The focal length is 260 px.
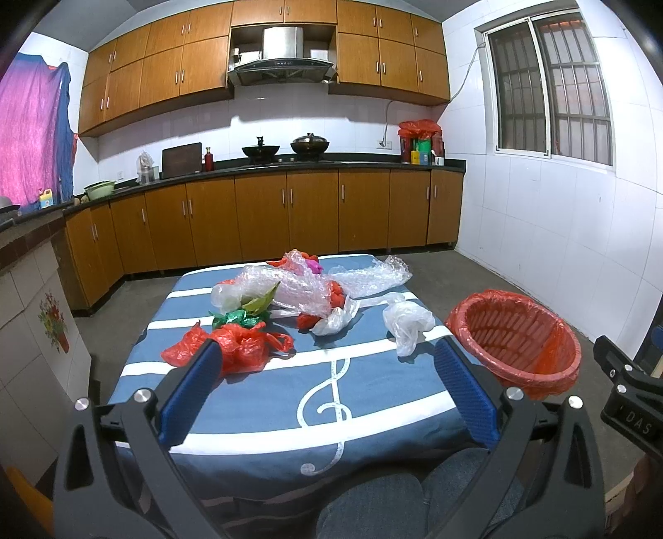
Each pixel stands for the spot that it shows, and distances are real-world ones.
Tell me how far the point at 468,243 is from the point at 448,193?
0.476m

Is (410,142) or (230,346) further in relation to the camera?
(410,142)

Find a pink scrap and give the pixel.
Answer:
(313,263)

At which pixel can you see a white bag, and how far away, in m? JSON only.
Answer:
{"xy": [408, 324], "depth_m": 0.339}

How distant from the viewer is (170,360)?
284 millimetres

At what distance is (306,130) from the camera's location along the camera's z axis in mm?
2050

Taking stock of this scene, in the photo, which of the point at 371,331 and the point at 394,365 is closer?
the point at 394,365

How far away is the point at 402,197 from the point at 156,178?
214.7cm

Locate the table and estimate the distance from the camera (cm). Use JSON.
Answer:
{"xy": [373, 398], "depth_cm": 27.5}

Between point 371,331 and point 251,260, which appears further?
point 251,260

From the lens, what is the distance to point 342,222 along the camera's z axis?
190.1 centimetres

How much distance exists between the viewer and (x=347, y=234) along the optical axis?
194.8 cm

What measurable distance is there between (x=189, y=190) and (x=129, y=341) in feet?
3.602

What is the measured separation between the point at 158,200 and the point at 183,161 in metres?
0.574

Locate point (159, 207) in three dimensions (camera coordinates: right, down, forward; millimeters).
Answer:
(-1264, -473, 1539)

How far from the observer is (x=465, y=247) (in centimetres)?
207.2

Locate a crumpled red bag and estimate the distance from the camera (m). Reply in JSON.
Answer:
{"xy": [240, 346], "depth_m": 0.312}

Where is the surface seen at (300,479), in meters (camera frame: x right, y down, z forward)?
(-0.031, 0.221, 0.201)

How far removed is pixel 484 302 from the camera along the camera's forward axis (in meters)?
0.469

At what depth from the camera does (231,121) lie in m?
1.871

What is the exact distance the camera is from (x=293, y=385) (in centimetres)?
29.8
